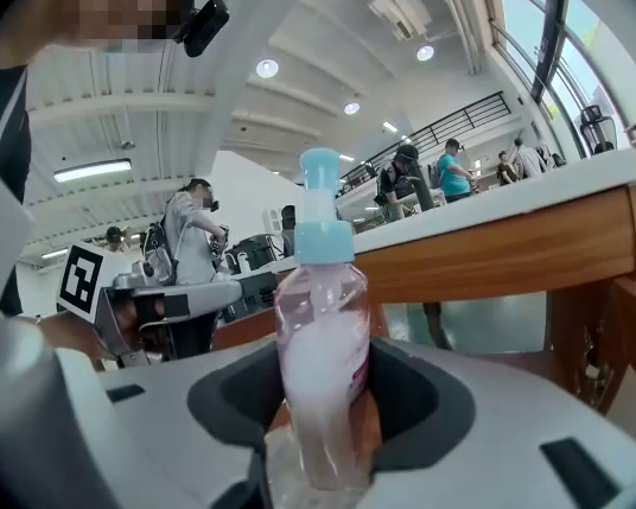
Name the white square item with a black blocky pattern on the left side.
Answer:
A fiducial marker
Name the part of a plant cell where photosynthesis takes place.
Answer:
The chloroplast
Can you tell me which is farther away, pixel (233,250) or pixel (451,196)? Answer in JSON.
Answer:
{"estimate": "pixel (233,250)"}
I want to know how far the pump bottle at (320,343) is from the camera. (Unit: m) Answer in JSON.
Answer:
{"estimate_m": 0.071}
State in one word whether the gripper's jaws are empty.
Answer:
No
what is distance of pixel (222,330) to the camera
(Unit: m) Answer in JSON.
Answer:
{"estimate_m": 0.314}
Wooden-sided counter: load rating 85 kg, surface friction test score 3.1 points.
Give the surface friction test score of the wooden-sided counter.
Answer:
3.1 points
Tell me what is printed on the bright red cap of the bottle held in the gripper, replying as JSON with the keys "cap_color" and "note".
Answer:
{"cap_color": "light blue", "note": "The bottle's cap is light blue, not bright red, and no print can be made out on it."}
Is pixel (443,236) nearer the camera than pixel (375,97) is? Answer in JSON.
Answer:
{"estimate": true}
